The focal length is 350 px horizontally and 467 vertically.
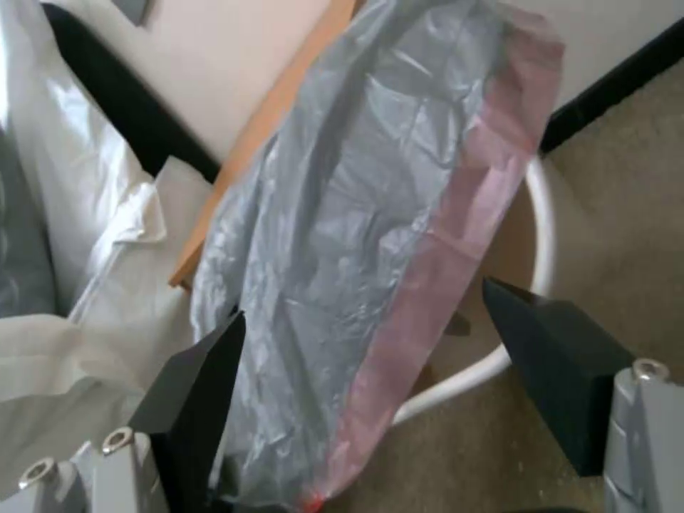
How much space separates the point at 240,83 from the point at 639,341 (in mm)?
731

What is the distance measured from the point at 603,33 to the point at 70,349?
84.2 centimetres

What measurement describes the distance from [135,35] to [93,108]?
5.44 inches

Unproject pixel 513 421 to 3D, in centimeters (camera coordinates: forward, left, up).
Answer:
(50.7, -25.5, -18.2)

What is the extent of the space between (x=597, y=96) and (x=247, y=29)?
631mm

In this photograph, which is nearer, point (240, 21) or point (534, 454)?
point (534, 454)

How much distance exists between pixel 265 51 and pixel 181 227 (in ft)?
0.977

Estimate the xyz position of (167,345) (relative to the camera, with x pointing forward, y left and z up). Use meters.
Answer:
(0.563, 0.286, -0.108)

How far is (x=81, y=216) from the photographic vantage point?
0.623 meters

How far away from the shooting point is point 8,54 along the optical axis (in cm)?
58.4

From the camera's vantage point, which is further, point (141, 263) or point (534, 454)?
point (141, 263)

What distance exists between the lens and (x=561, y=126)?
634 millimetres

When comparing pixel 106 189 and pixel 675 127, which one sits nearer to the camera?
pixel 675 127

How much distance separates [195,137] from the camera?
2.562 feet

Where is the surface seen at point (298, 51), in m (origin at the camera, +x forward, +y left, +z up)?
(0.620, 0.078, 0.280)

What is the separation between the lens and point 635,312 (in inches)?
18.00

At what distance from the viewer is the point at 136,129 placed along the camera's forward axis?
2.329 feet

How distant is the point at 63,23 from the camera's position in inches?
25.59

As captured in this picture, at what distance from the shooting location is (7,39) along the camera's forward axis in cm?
58.2

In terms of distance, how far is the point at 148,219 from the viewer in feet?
1.994

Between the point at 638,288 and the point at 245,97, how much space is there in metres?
0.709
